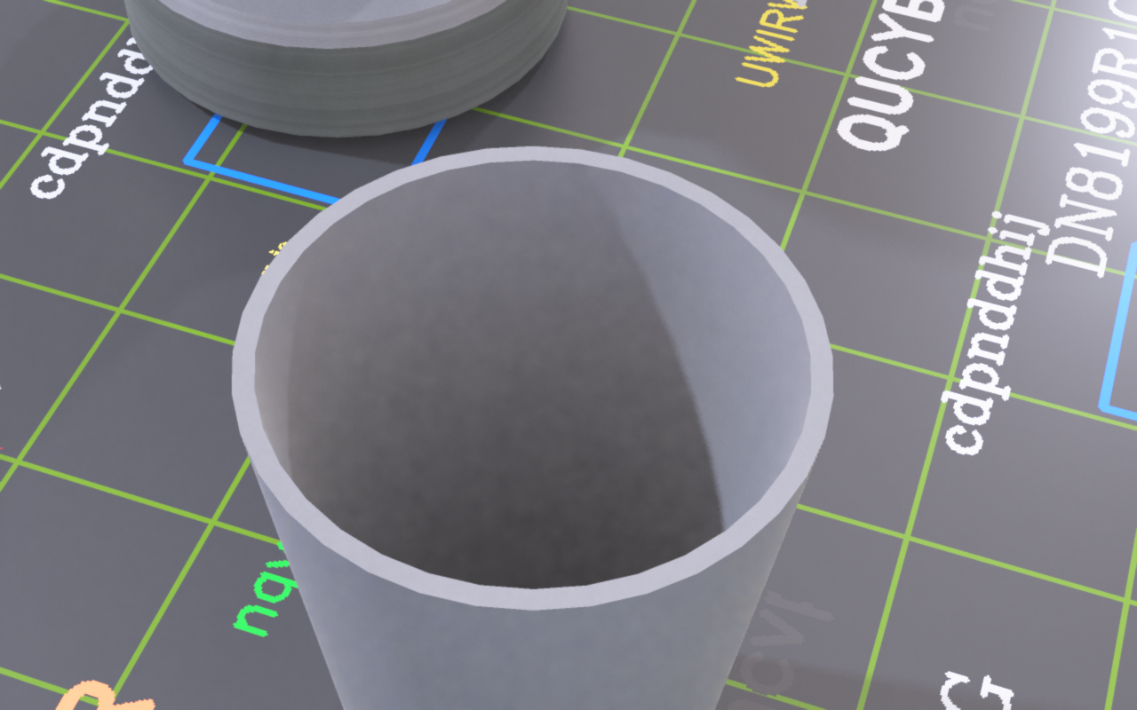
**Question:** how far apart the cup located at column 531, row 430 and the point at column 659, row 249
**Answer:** It's about 4.9 centimetres.

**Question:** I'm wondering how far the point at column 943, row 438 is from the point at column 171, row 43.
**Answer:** About 19.8 centimetres.

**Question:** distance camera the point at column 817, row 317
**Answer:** 25.4 centimetres, roughly.

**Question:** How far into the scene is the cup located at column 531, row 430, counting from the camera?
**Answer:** Roughly 31.3 centimetres from the viewpoint.

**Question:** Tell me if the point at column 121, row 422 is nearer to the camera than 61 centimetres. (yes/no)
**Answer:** yes

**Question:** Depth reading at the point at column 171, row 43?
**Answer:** Somewhere near 42.9 centimetres.

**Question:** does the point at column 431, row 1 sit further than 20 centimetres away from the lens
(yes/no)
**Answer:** yes

